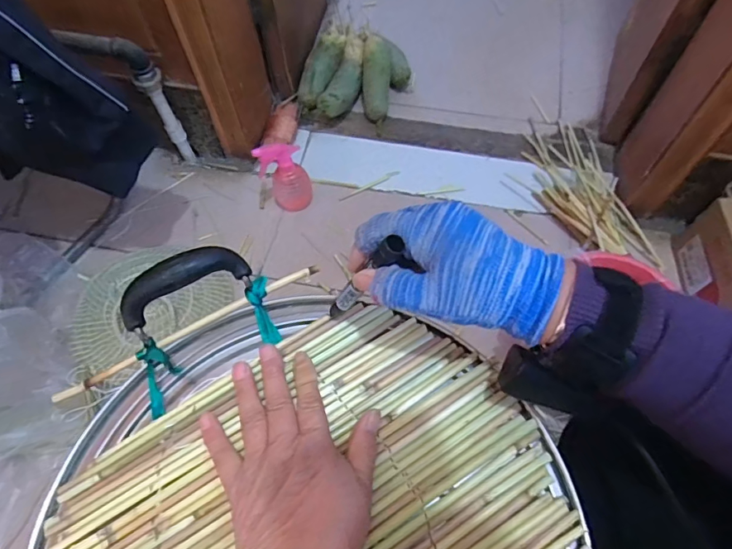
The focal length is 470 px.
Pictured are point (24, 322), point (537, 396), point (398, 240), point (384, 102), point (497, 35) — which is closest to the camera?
point (398, 240)

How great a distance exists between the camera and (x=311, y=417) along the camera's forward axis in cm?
33.0

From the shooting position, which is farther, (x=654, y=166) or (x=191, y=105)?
(x=191, y=105)

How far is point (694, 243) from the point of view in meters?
0.869

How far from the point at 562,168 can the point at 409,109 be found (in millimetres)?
388

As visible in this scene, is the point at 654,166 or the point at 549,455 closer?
the point at 549,455

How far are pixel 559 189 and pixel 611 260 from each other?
1.060ft

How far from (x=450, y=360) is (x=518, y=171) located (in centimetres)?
76.4

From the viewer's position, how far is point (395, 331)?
1.261 ft

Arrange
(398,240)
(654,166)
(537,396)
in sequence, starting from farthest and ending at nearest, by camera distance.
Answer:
(654,166) > (537,396) > (398,240)

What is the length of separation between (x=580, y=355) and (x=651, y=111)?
0.836 metres

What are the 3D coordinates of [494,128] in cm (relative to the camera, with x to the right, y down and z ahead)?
(30.6, -34.9, 111.4)

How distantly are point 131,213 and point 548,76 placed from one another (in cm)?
105.7

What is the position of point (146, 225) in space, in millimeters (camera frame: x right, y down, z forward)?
(-467, -105, 995)

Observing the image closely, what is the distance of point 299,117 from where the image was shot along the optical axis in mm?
1119

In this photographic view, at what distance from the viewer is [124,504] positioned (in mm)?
323

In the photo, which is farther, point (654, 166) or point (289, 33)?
point (289, 33)

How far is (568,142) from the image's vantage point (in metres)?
1.064

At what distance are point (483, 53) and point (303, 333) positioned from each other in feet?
3.882

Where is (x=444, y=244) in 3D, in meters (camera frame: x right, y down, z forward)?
(0.046, -0.018, 0.272)

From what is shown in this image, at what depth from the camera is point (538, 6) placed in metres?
1.353

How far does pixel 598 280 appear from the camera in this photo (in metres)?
0.274

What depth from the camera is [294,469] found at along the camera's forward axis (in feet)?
0.992
